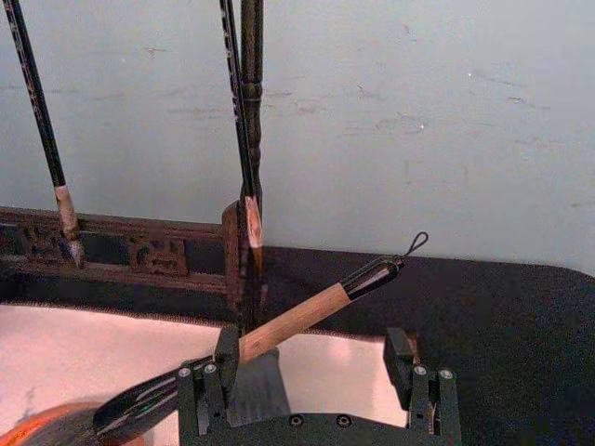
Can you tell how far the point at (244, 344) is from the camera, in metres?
Roughly 0.198 m
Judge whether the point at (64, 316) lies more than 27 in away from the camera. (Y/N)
N
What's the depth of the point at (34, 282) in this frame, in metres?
Roughly 0.363 m
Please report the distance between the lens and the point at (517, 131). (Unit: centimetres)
Roughly 37.0 cm
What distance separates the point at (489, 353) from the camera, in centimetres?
Roughly 30.3 cm
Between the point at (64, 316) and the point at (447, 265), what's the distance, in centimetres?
Roughly 39.4 cm
